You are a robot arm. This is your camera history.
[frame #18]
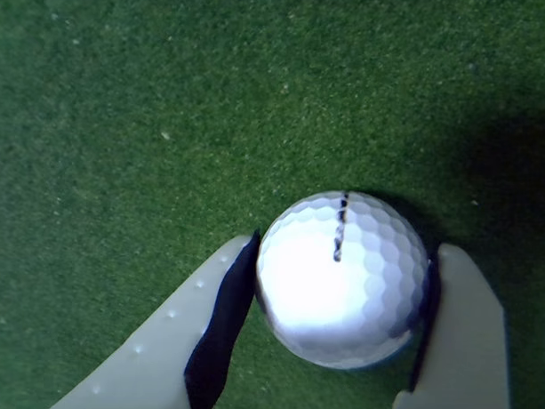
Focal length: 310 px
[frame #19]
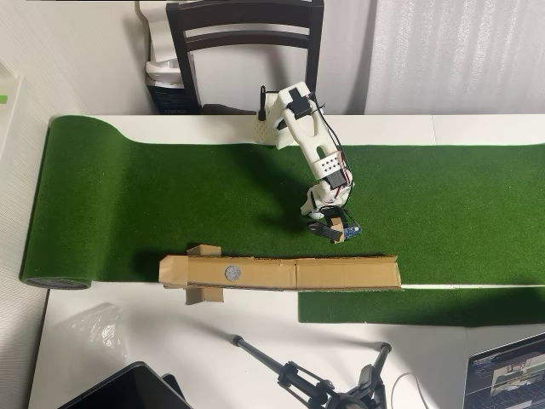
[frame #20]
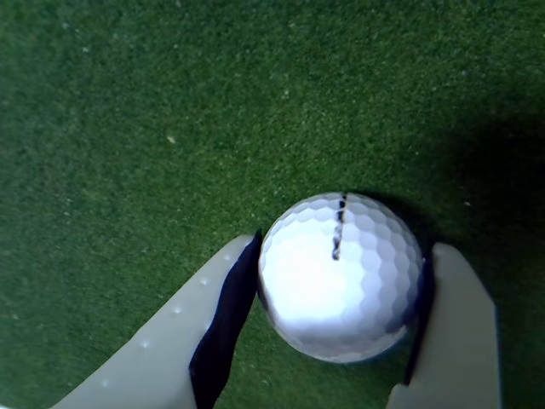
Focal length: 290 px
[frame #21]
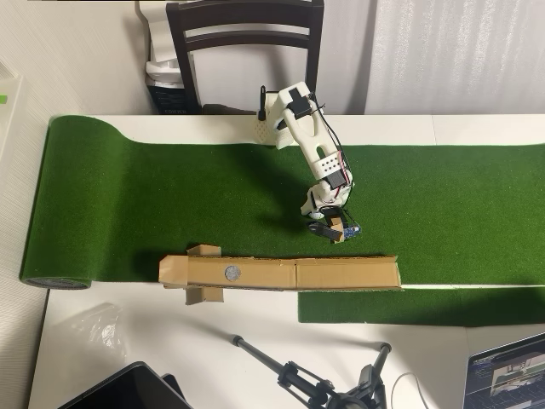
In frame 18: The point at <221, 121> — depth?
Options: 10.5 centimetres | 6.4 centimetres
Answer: 10.5 centimetres
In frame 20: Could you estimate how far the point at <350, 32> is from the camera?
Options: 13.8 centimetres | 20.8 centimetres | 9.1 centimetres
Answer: 9.1 centimetres
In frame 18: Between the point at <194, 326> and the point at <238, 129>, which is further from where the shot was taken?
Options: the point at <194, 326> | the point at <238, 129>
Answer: the point at <238, 129>
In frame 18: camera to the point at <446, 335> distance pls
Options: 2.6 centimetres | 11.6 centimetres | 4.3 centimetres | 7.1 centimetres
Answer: 7.1 centimetres
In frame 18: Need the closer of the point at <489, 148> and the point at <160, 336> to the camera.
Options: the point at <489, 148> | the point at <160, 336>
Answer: the point at <160, 336>
